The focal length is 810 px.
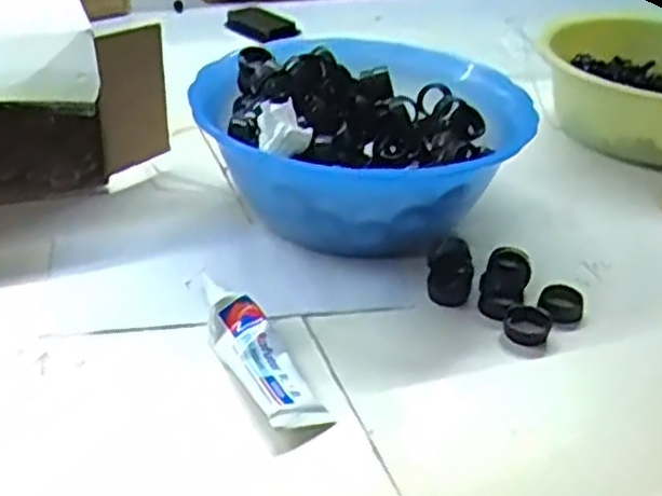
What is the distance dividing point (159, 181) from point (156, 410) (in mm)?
262

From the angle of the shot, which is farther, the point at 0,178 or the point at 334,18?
the point at 334,18

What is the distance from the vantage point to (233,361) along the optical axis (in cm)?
46.6

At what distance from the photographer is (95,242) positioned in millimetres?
584

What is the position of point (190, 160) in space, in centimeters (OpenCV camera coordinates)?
(-11.6, -7.2, 66.5)

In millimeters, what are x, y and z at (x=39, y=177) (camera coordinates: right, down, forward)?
(-232, -56, 642)

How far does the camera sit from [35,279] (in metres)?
0.537

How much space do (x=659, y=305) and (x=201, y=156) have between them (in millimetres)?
464

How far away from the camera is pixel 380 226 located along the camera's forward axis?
1.716ft

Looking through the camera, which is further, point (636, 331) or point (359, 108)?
point (636, 331)

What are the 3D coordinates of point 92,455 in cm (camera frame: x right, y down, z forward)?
(-12.6, 10.9, 42.4)

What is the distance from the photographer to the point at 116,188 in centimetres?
65.1

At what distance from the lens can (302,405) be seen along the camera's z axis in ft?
1.436

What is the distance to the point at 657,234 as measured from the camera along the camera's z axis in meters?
0.702

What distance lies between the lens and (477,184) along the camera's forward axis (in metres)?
0.548

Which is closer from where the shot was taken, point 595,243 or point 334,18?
point 595,243

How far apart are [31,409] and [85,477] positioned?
2.24 inches

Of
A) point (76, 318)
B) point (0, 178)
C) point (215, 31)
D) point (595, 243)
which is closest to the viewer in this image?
point (76, 318)

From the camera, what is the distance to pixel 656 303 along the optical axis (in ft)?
2.615

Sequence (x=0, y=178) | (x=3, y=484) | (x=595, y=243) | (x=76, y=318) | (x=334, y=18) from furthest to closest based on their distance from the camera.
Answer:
(x=334, y=18), (x=595, y=243), (x=0, y=178), (x=76, y=318), (x=3, y=484)

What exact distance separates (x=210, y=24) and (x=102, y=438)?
0.714 m

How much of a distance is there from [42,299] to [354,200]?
21.0 centimetres

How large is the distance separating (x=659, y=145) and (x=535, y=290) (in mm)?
289
